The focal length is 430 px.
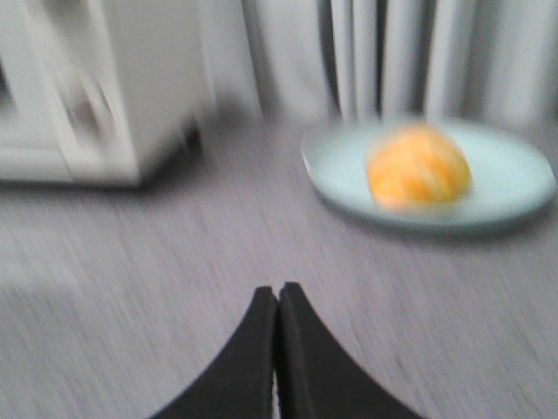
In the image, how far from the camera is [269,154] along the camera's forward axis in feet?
1.634

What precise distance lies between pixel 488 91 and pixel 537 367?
466 millimetres

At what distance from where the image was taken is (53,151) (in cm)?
37.2

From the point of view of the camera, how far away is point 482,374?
20.8 cm

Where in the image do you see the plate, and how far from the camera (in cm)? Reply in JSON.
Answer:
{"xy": [514, 170], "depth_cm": 39.0}

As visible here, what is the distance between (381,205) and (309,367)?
0.813 feet

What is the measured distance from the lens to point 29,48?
0.334 m

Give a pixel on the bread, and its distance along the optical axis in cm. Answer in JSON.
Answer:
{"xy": [418, 168], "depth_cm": 33.0}

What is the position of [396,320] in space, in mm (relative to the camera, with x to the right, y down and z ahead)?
(65, 68, 244)

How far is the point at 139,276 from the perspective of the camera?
0.292 m

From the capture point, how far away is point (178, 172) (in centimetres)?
45.5

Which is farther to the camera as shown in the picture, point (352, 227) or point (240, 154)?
point (240, 154)

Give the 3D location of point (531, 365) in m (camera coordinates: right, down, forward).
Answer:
(0.122, 0.081, 0.211)

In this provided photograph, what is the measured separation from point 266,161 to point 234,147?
65mm

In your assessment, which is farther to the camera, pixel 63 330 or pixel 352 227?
pixel 352 227

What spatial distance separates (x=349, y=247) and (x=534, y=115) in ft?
1.341

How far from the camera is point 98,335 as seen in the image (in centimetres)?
24.2

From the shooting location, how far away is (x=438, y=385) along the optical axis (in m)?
0.204

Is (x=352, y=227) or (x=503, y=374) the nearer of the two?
(x=503, y=374)
